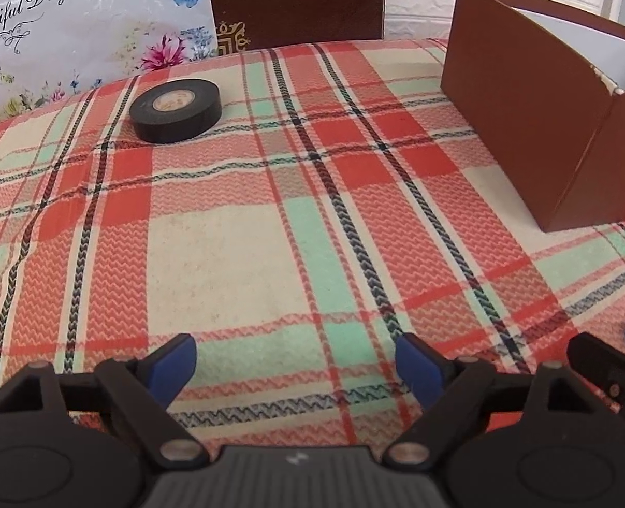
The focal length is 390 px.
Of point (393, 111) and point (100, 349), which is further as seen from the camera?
point (393, 111)

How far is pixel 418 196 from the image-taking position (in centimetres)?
22.5

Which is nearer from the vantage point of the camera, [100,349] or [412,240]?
[100,349]

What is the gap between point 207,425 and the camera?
0.442 feet

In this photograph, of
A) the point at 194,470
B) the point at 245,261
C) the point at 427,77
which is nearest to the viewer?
the point at 194,470

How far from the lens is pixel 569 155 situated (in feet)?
0.563

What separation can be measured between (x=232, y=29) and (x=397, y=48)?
0.187 metres

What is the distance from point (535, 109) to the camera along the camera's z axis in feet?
0.636

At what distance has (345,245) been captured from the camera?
7.83 inches

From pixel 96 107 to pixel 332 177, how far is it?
25.2cm

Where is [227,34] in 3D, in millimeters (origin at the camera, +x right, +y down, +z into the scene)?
(-95, -249, 381)

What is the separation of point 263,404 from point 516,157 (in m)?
0.214

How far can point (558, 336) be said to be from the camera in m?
0.158

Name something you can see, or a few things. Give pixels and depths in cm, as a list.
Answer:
- flowered plastic bag [19,33]: 28.7 cm
- brown open box [563,142]: 17.5 cm

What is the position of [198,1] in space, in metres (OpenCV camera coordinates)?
(-0.121, -0.275, 0.343)

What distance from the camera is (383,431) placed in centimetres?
13.5

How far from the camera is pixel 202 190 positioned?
22.8cm

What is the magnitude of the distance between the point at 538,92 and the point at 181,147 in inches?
9.55
